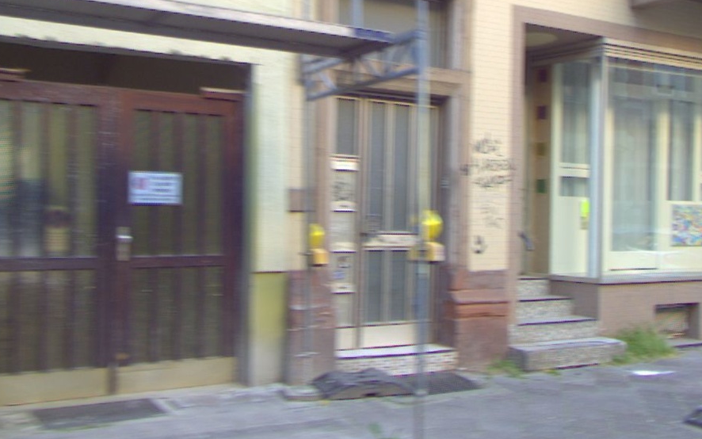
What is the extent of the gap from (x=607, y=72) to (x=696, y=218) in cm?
232

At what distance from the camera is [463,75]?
24.6ft

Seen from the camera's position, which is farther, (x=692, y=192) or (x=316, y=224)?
(x=692, y=192)

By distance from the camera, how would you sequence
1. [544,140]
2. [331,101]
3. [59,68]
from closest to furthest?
1. [331,101]
2. [544,140]
3. [59,68]

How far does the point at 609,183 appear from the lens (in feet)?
32.2

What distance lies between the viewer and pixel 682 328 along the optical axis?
9.52 meters

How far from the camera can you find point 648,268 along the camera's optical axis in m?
9.82

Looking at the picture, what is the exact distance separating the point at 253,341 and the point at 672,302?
543 centimetres

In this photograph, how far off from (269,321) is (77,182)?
1.91 meters

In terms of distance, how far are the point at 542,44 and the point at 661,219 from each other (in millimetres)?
2787

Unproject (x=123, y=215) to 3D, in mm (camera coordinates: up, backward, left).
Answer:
(25, -5969, 1779)

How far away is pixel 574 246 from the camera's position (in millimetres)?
9291

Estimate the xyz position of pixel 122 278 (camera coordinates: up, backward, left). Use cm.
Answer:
(-44, -599, 180)

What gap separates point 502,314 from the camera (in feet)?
25.6

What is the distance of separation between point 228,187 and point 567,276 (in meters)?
4.16

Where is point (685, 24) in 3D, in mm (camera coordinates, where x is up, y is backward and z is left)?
(2142, -9285, -3795)

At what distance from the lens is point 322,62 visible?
5945 millimetres

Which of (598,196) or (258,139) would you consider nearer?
(258,139)

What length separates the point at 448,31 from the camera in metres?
7.43

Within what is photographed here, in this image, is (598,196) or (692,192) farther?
(692,192)

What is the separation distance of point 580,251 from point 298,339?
4.24 meters

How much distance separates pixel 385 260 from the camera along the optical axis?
293 inches

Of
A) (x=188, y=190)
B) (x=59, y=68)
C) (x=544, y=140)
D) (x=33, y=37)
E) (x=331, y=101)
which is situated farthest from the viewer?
(x=59, y=68)
